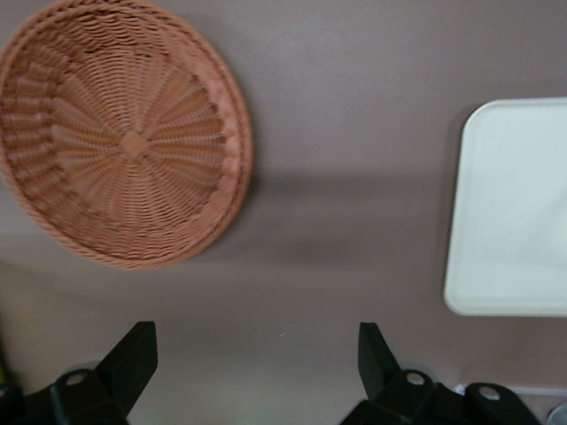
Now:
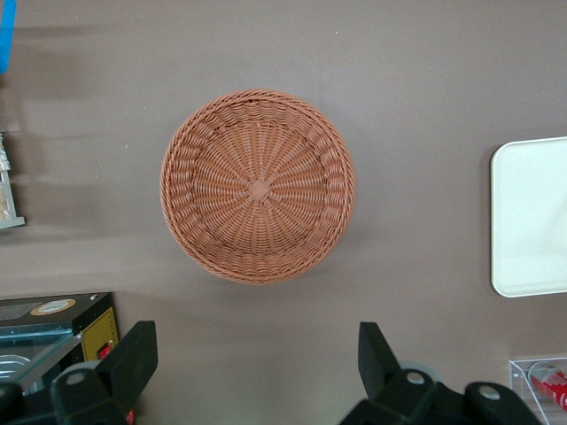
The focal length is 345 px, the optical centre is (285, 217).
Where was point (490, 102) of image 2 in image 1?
[473, 36]
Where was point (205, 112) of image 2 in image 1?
[38, 25]
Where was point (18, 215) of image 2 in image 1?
out of view
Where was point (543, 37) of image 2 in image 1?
out of view
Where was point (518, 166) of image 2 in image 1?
[503, 137]
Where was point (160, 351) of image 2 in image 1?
[39, 329]
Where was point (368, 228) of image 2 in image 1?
[285, 208]
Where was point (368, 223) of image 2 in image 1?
[285, 201]
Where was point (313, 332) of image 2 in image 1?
[213, 326]
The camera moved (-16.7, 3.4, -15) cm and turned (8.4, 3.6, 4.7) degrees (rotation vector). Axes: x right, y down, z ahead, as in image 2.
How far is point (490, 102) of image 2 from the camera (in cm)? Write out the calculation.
Match in image 1: (473, 36)
Lens distortion: small
Without the rotation = (473, 36) rotated by (-8.4, -3.6, -4.7) degrees = (423, 88)
Shift in x = 423 - 490 = -67 px
Pixels from centre = 423 - 285 = 138 px
Depth = (focal length * move right - pixels from centre * move ahead) / shift = (345 * (-16.7) - 138 * (-15)) / (-67) = (-5761.5 - (-2070)) / (-67) = -3691.5 / (-67) = 55.1 cm
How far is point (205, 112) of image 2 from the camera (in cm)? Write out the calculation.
Match in image 1: (38, 25)
Lens distortion: small
Without the rotation = (38, 25) rotated by (-8.4, -3.6, -4.7) degrees = (8, 100)
Shift in x = 8 - 205 = -197 px
Pixels from centre = 8 - 285 = -277 px
Depth = (focal length * move right - pixels from centre * move ahead) / shift = (345 * (-16.7) - (-277) * (-15)) / (-197) = (-5761.5 - 4155) / (-197) = -9916.5 / (-197) = 50.3 cm
